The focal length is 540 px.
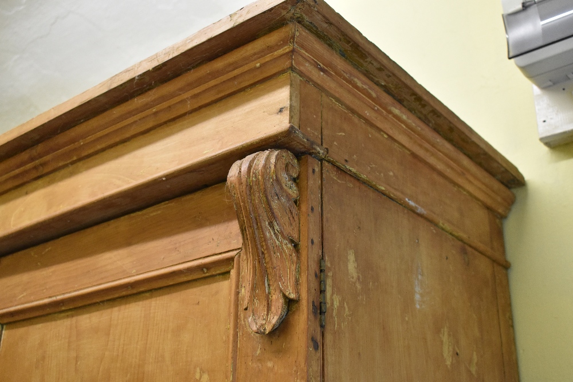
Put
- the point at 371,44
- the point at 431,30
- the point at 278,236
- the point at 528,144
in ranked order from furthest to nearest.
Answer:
the point at 431,30
the point at 528,144
the point at 371,44
the point at 278,236

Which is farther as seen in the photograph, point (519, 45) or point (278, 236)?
point (519, 45)

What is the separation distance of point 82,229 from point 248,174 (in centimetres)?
42

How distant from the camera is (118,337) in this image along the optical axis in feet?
2.42

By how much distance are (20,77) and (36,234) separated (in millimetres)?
1210

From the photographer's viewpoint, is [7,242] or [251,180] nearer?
[251,180]

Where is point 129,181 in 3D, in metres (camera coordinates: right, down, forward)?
(-0.22, -0.01, 0.77)

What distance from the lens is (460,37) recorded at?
1271 mm

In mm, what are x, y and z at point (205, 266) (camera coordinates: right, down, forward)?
(-103, 95, 678)

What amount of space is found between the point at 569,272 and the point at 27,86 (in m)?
1.81

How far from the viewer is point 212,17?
1.78 meters

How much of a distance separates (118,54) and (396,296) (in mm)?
1502

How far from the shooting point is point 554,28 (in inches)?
35.5

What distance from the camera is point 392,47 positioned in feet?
4.54

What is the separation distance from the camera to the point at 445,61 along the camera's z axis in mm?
1277

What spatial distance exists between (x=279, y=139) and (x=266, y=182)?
6cm

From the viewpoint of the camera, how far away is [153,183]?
0.74 m

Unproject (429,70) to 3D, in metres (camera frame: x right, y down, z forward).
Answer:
(0.35, -0.29, 1.30)

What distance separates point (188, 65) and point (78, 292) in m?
0.38

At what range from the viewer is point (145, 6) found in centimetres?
178

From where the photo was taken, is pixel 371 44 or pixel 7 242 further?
pixel 7 242

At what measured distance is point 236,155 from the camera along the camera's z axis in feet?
2.15

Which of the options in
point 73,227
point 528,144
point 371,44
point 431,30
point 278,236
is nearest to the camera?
point 278,236
